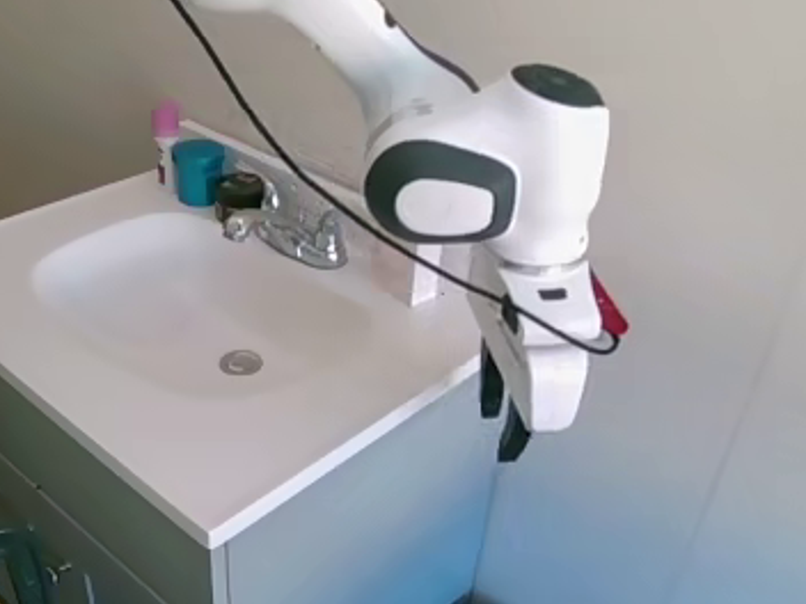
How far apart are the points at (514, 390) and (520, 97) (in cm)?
23.5
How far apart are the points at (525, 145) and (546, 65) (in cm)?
6.6
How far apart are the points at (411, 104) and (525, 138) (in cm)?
9.7
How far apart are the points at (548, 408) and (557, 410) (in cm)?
0.8
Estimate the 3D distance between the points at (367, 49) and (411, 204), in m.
0.144
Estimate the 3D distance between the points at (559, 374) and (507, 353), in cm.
7.3
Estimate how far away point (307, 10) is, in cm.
66.0
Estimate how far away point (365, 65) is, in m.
0.699
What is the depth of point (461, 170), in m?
0.617
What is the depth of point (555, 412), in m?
0.690
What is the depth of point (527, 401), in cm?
68.5
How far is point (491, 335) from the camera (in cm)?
78.0
